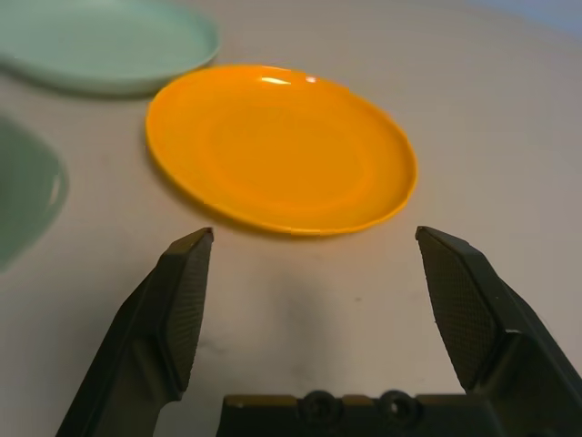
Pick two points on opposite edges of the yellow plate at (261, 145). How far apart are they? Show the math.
Real size: about 18.8 cm
Edge pixels: (145, 117), (414, 184)
Apparent size = sqrt((414 - 145)^2 + (184 - 117)^2) = 277 px
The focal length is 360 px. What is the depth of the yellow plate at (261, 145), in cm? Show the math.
Distance from the camera = focal length * real size / apparent size = 360 * 18.8 / 277 = 24.4 cm
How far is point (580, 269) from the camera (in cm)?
25.3
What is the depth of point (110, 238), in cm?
19.5
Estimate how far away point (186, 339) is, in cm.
9.7
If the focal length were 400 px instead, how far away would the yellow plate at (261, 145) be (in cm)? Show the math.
Distance from the camera = focal length * real size / apparent size = 400 * 18.8 / 277 = 27.1 cm
